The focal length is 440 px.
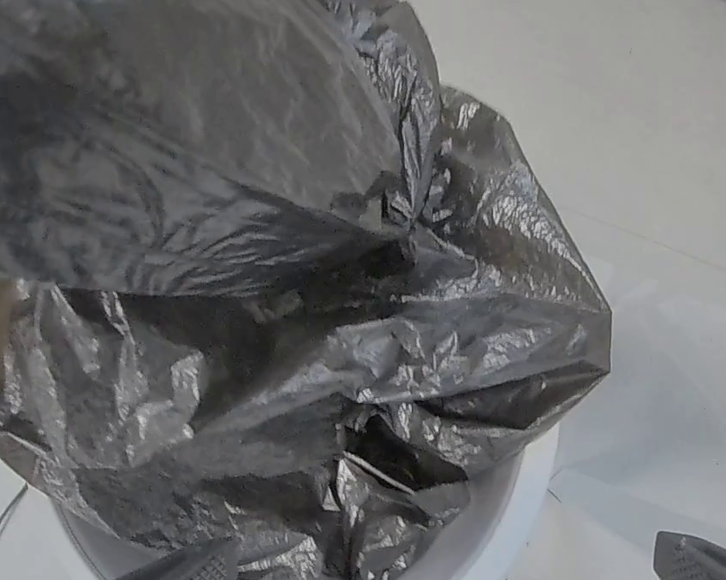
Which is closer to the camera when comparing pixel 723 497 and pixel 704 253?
pixel 723 497

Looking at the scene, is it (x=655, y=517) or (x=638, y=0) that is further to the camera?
(x=638, y=0)

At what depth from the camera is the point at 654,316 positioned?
36.6 centimetres

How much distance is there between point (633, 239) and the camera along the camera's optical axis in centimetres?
38.8

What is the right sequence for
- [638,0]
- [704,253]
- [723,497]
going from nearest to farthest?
[723,497] < [704,253] < [638,0]

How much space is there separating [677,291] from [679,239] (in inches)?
2.20

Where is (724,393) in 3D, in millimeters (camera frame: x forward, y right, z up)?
(332, 345, -97)

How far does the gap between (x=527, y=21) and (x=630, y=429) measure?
478 millimetres

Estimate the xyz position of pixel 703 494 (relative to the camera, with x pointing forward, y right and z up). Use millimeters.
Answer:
(312, 312, -190)

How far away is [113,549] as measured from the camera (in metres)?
0.17

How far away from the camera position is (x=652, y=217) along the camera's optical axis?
39.0 centimetres

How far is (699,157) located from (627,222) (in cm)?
13.5

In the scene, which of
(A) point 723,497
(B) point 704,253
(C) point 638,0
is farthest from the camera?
(C) point 638,0

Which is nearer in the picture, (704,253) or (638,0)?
(704,253)

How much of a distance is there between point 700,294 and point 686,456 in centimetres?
16.1

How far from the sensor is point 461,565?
0.447 ft

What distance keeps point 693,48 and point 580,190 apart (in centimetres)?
29.4

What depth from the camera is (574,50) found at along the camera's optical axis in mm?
453

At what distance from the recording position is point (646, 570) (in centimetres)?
30.4

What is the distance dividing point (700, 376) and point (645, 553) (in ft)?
0.58

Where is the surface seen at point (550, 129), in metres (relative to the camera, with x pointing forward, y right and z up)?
(0.430, 0.194, 0.173)

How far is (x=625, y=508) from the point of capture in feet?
1.06

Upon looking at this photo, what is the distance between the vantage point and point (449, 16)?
490 mm
